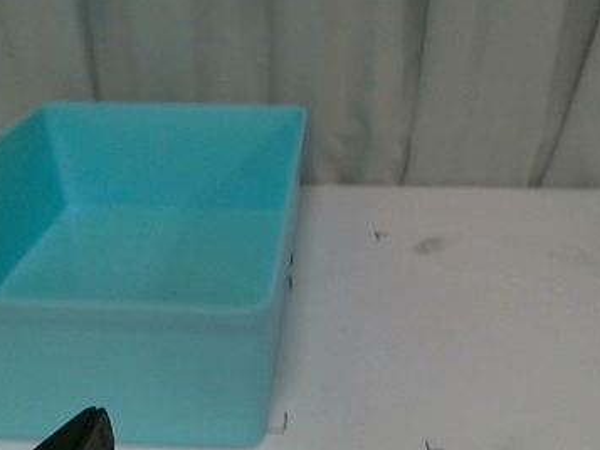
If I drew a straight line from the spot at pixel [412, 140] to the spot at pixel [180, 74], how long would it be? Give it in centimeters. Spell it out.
twenty-three centimetres
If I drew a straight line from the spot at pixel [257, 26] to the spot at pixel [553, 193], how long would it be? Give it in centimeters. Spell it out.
thirty-seven centimetres
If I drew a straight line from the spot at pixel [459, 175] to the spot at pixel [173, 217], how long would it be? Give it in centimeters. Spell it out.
twenty-nine centimetres
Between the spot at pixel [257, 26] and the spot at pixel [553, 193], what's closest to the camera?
the spot at pixel [257, 26]
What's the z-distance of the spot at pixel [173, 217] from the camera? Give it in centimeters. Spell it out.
sixty-seven centimetres
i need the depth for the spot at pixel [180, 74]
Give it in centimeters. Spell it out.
sixty-three centimetres
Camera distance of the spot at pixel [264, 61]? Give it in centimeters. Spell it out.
sixty-two centimetres
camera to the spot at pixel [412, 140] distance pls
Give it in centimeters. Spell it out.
sixty-five centimetres
